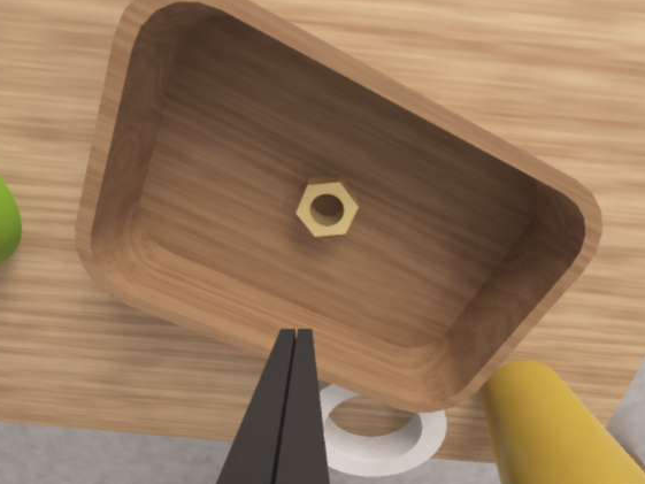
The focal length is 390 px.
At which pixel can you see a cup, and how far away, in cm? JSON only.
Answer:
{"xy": [563, 458], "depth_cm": 21.2}

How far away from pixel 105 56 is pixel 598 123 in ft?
0.91

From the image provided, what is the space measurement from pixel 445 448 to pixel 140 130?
13.44 inches

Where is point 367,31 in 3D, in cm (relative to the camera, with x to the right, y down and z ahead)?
(2.4, -11.1, 20.8)

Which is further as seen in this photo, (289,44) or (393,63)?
(393,63)

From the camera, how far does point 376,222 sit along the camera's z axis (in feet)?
0.82

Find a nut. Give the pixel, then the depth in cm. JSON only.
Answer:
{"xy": [323, 221], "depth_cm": 24.1}

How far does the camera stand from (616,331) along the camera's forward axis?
0.28 metres

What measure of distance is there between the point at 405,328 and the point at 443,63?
17.4 cm

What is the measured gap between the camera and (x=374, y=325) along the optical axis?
28.3 centimetres

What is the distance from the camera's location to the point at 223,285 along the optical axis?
26.1cm

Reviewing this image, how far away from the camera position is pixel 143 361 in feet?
1.03

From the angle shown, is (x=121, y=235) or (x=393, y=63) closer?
(x=393, y=63)

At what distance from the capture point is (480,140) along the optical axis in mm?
174

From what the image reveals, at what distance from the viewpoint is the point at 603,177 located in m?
0.23

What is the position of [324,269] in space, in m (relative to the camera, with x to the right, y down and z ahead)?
(0.002, 0.019, 0.266)

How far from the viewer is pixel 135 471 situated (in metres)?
1.69

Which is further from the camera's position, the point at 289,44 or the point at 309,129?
the point at 309,129

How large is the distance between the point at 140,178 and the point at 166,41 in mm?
81

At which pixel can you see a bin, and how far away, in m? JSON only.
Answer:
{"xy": [240, 173], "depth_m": 0.241}
